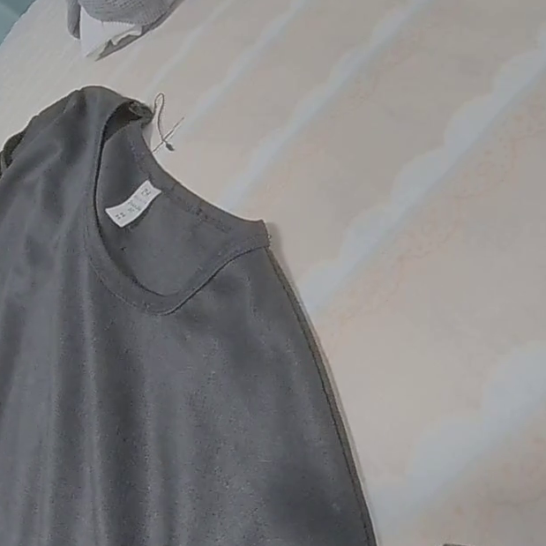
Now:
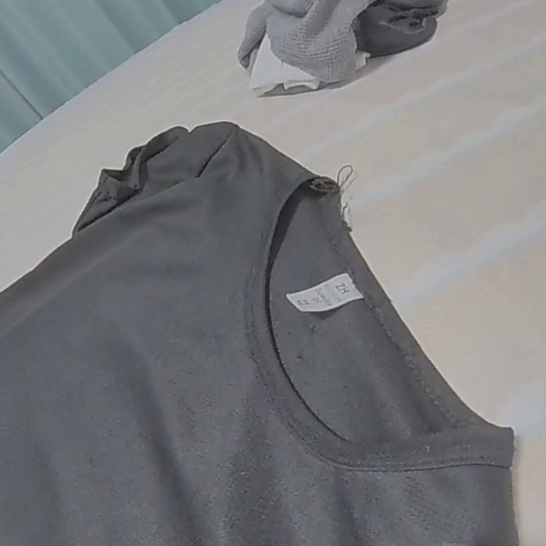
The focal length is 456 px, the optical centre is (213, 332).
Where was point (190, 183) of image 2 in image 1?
[51, 161]
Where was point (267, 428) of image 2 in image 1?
[156, 341]
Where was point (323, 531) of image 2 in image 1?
[217, 407]
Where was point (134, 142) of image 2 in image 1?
[3, 143]
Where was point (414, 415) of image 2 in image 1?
[263, 280]
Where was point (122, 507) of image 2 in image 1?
[67, 458]
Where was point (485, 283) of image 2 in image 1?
[303, 146]
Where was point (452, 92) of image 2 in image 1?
out of view
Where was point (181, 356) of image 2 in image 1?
[77, 312]
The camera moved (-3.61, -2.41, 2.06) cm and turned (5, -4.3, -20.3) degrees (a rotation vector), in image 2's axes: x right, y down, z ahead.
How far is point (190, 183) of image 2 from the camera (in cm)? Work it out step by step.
Match in image 1: (51, 161)
Lens distortion: too large to triangulate
Depth: about 34.0 cm
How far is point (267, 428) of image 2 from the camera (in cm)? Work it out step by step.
Match in image 1: (156, 341)
Lens distortion: small
Corrected for the turn = (156, 341) rotated by (-5, 4.3, 20.3) degrees = (183, 366)
Shift in x = 183 - 267 = -84 px
Pixels from centre = 183 - 213 = -30 px
Depth = (focal length * move right - pixels from centre * move ahead) / shift = (456 * (-3.61) - (-30) * 2.06) / (-84) = (-1646.16 - (-61.8)) / (-84) = -1584.36 / (-84) = 18.9 cm
